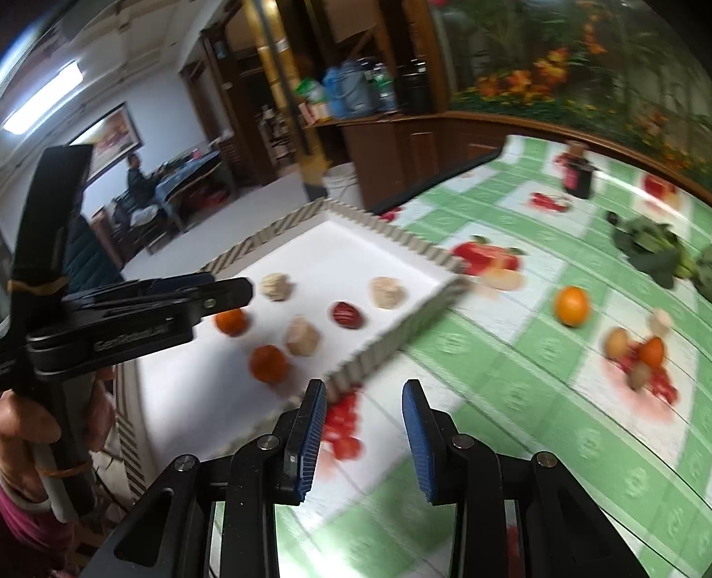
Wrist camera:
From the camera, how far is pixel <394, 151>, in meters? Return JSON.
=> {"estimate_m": 1.372}
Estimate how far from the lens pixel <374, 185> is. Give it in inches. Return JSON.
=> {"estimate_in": 65.6}
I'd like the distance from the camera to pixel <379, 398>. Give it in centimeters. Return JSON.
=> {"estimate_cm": 19.4}
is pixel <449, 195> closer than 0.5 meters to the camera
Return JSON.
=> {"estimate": true}
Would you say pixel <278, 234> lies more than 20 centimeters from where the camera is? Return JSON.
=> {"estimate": true}
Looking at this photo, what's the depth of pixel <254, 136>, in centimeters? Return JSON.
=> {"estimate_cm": 317.2}
